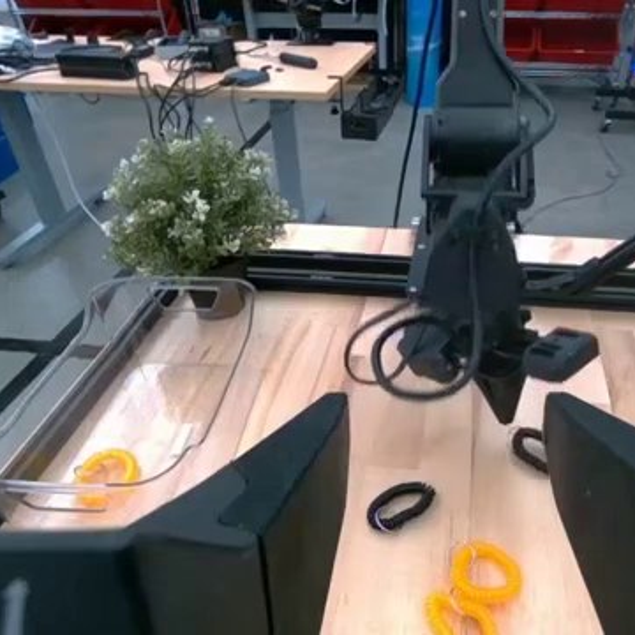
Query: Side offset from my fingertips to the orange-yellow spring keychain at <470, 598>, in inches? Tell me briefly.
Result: 1.6 inches right, approximately.
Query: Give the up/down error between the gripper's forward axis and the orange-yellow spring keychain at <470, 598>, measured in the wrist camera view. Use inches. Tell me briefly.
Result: 10.8 inches down.
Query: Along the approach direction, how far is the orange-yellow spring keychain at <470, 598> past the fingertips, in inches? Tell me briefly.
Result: 8.8 inches in the pointing direction.
